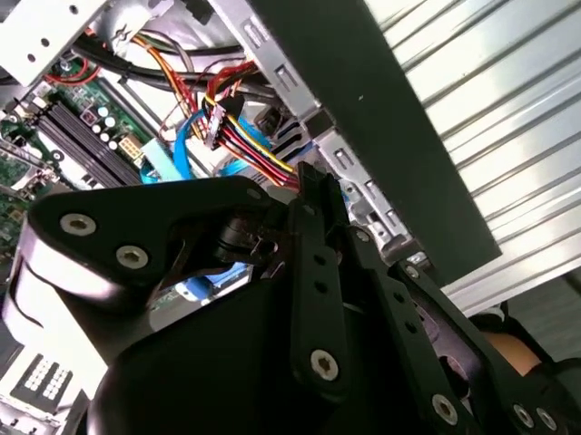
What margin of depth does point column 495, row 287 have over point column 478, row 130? ~102 millimetres
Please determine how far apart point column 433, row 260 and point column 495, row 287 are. ~311 millimetres
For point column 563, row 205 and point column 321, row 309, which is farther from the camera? point column 563, row 205
